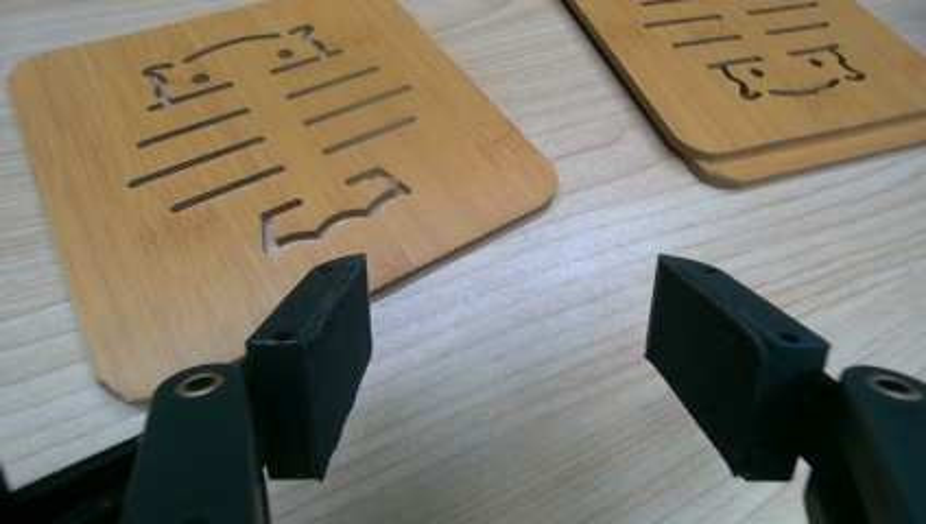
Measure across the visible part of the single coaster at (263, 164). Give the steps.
Real size ≈ 14.4 cm
Edges: (56, 240), (494, 105)
Size in pixels = √((494 - 56)² + (240 - 105)²) = 458 px
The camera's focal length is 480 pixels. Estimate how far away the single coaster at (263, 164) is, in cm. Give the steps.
Depth = focal length × real size / size in pixels = 480 × 14.4 / 458 = 15.1 cm
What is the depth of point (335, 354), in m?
0.08
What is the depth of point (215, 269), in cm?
13.3
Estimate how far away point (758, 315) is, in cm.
7.2
